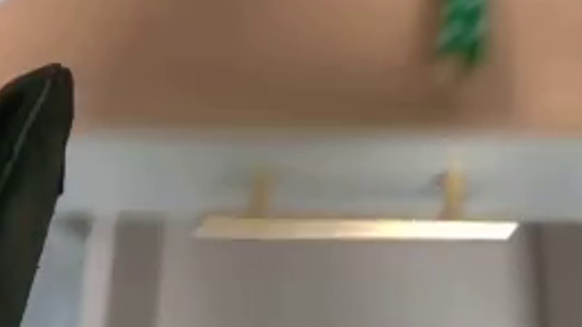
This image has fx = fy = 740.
Which is nearest the camera out of pixel [129, 14] and pixel [280, 213]?
Answer:
pixel [129, 14]
how far pixel [454, 131] from pixel [280, 213]
I need it in centimetres. Number only.
Answer:
15.5
Where along the depth axis is pixel [222, 59], counting from the camera? I need it in centimetres. Number only.
Answer:
23.6
Which is closer: pixel [222, 37], pixel [517, 276]?
Answer:
pixel [222, 37]
Measured from the camera, is pixel [454, 131] farther than pixel [488, 260]? True or false?
Answer:
false
